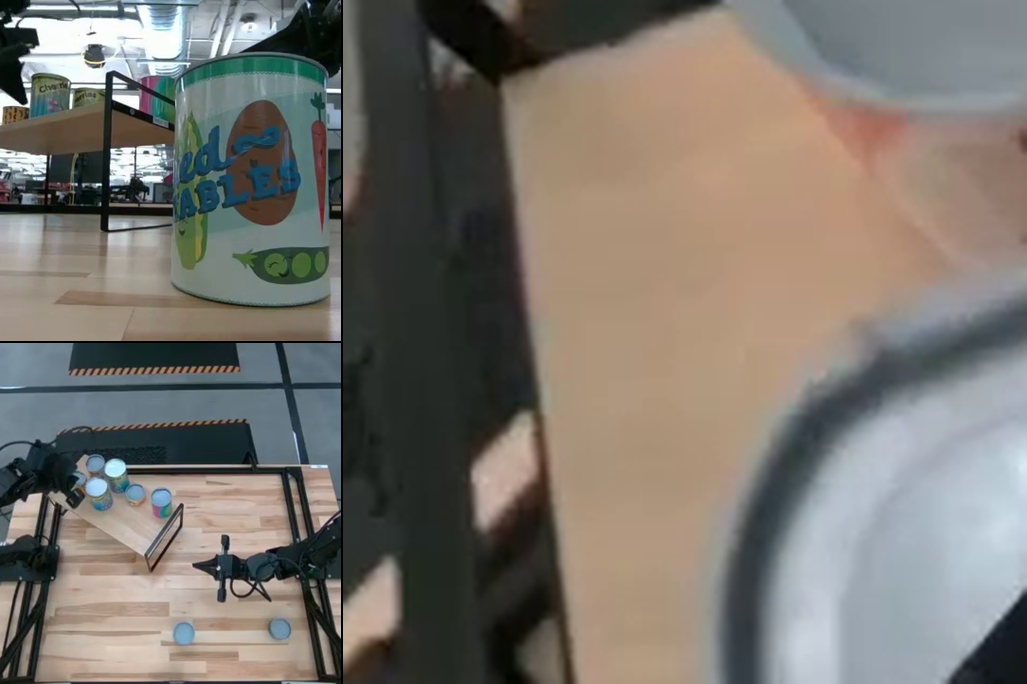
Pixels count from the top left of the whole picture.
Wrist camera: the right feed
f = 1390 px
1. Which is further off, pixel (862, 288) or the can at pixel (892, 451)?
Pixel (862, 288)
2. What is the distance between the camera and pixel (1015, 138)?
Approx. 14.3 cm
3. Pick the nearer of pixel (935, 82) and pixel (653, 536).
Pixel (935, 82)
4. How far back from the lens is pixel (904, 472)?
Approx. 14.4 cm
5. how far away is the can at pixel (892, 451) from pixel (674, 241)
Approx. 8.2 cm
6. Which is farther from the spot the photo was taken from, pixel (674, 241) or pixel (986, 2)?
Pixel (674, 241)
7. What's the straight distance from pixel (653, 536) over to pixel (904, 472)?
Approx. 6.9 cm
